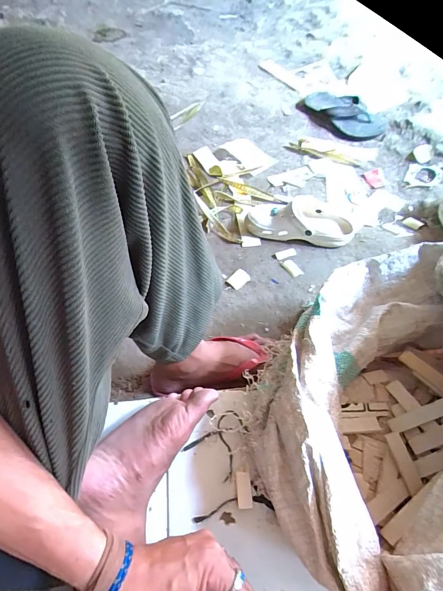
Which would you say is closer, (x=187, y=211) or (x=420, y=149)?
(x=187, y=211)

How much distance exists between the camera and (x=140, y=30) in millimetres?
1336

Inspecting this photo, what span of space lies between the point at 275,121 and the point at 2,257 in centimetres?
100.5

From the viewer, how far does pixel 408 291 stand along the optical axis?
21.11 inches

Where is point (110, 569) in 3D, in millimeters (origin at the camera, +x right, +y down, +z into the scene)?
(-88, 216, 267)

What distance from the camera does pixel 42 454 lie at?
281 millimetres

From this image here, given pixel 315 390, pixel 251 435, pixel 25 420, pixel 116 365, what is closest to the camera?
pixel 25 420

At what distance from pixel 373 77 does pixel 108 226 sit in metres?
1.16

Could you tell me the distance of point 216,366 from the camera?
1.780 ft

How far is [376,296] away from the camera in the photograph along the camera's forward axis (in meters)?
0.54

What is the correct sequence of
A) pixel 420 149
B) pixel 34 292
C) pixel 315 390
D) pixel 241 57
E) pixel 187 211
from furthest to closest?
1. pixel 241 57
2. pixel 420 149
3. pixel 315 390
4. pixel 187 211
5. pixel 34 292

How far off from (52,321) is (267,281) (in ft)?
1.76

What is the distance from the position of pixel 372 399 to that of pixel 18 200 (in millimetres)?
470

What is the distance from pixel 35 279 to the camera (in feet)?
0.69

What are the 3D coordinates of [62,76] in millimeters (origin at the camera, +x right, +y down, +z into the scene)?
(-80, -111, 171)

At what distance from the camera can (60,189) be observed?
18.5 centimetres

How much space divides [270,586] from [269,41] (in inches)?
61.23

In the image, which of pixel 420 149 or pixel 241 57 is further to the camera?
pixel 241 57

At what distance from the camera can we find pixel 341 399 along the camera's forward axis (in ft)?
1.54

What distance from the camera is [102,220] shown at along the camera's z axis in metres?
0.21

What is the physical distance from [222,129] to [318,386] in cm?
86.4

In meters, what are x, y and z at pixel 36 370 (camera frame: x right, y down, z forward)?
(-0.131, 0.053, 0.239)

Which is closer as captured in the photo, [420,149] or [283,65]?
[420,149]
